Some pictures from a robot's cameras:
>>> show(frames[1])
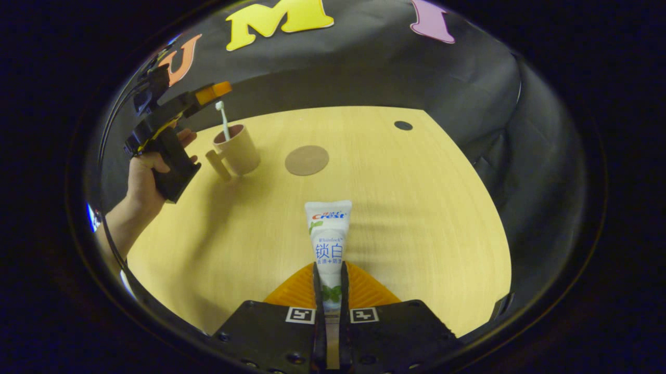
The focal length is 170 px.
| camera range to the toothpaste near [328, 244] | 0.141 metres |
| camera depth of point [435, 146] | 0.350 metres |
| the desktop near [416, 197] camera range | 0.266 metres |
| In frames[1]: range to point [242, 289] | 0.184 metres |
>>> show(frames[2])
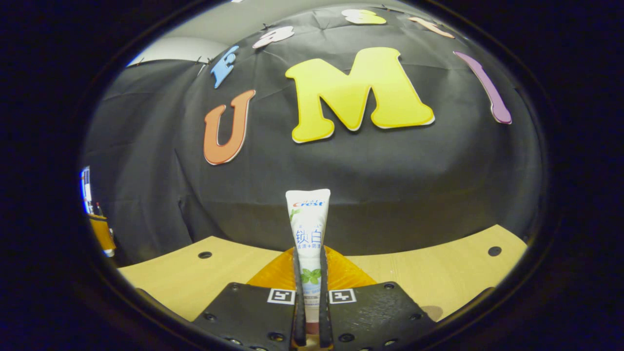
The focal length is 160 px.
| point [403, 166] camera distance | 0.365 metres |
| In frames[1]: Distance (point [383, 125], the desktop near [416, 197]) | 0.263 metres |
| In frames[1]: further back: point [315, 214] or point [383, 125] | point [383, 125] |
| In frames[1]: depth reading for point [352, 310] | 0.065 metres |
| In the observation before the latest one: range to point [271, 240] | 0.236 metres |
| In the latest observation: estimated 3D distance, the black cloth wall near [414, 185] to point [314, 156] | 0.298 metres |
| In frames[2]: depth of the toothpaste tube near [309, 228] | 0.142 metres |
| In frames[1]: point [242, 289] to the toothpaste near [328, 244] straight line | 0.182 metres |
